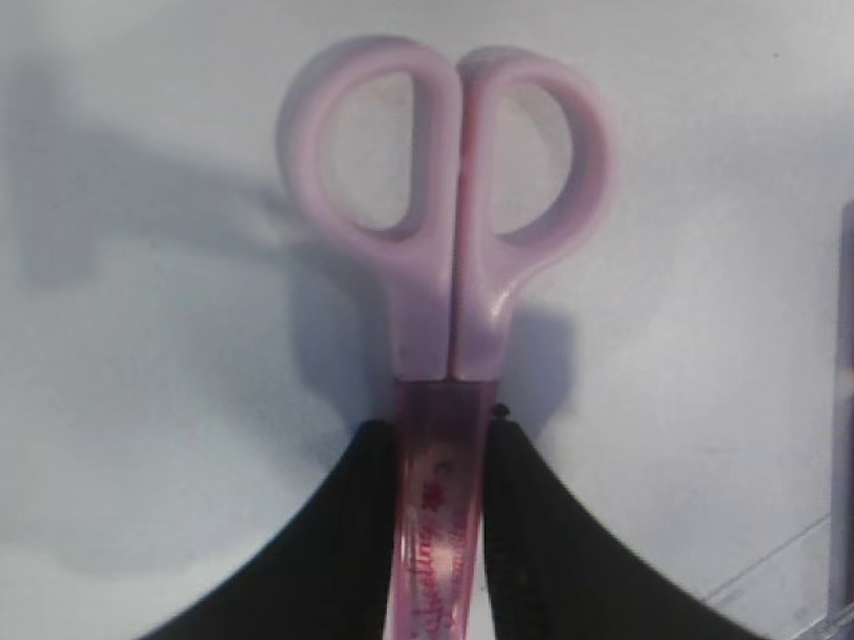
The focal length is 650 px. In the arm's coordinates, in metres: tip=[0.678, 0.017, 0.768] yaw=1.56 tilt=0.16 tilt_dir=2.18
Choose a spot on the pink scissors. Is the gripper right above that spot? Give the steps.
Pink scissors: at (447, 234)
Going straight down, the gripper lands at: (440, 471)
Gap right in the image ≈ 0.001 m
Gap up in the image ≈ 0.044 m
Image right, in the arm's axes = (cos(yaw), sin(yaw)) = (cos(1.56), sin(1.56)) = (0.011, 1.000)
Image up, in the arm's axes = (-sin(yaw), cos(yaw)) = (-1.000, 0.011)
Move = gap right * image right + gap up * image up = 0.001 * (0.011, 1.000) + 0.044 * (-1.000, 0.011) = (-0.044, 0.001) m
Target = tip + move = (0.678, 0.017) + (-0.044, 0.001) = (0.634, 0.018) m
Distance to move = sqrt((-0.044)^2 + 0.001^2) = 0.044 m
Lined up (within 0.02 m)? 0.044 >= 0.02, so no
